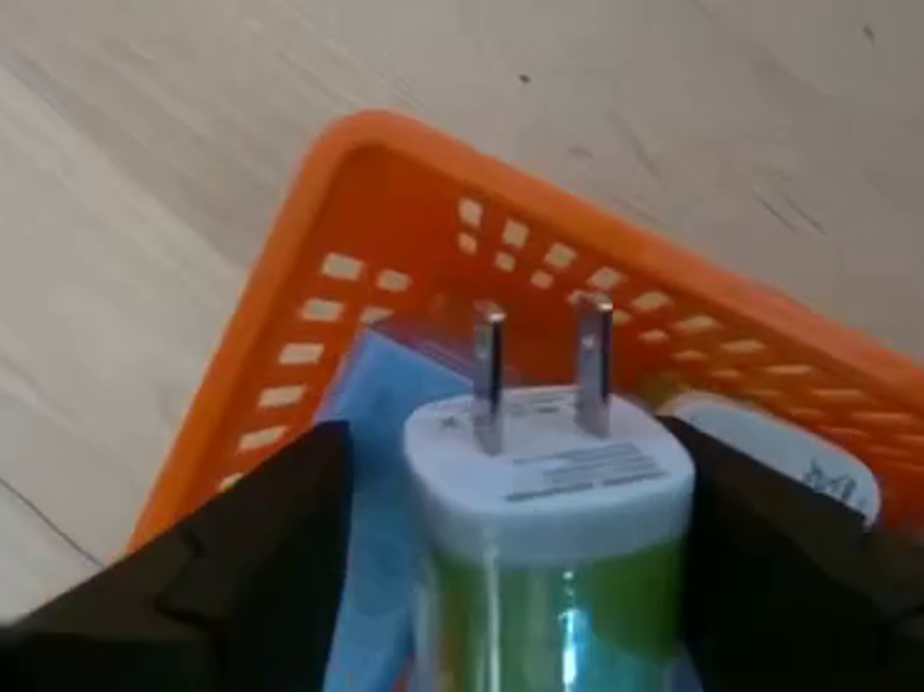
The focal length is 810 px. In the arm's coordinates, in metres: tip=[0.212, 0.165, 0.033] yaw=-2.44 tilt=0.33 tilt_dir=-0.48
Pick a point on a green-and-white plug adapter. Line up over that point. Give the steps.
Green-and-white plug adapter: pixel (546, 536)
Going straight down, the gripper lands at: (508, 455)
Gap right in the picture ≈ 0.005 m
Gap up in the picture ≈ 0.000 m
Picture right, in the arm's axes = (cos(yaw), sin(yaw)) = (cos(-2.44), sin(-2.44)) = (-0.764, -0.645)
Picture up, in the arm's axes = (-sin(yaw), cos(yaw)) = (0.645, -0.764)
Move = gap right × picture right + gap up × picture up = 0.005 × (-0.764, -0.645) + 0.000 × (0.645, -0.764) = (-0.004, -0.003) m
Target = tip + move = (0.212, 0.165) + (-0.004, -0.003) = (0.208, 0.162) m
Distance to move = √((-0.004)² + (-0.003)²) = 0.005 m
Lined up already (within 0.02 m)? 0.005 < 0.02, so yes
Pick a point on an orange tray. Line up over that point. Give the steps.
Orange tray: pixel (382, 250)
Going straight down, the gripper lands at: (508, 455)
Gap right in the picture ≈ -0.019 m
Gap up in the picture ≈ 0.028 m
Picture right, in the arm's axes = (cos(yaw), sin(yaw)) = (cos(-2.44), sin(-2.44)) = (-0.764, -0.645)
Picture up, in the arm's axes = (-sin(yaw), cos(yaw)) = (0.645, -0.764)
Move = gap right × picture right + gap up × picture up = -0.019 × (-0.764, -0.645) + 0.028 × (0.645, -0.764) = (0.033, -0.009) m
Target = tip + move = (0.212, 0.165) + (0.033, -0.009) = (0.245, 0.156) m
Distance to move = √(0.033² + (-0.009)²) = 0.034 m
Lined up already (within 0.02 m)? 0.034 ≥ 0.02, so no
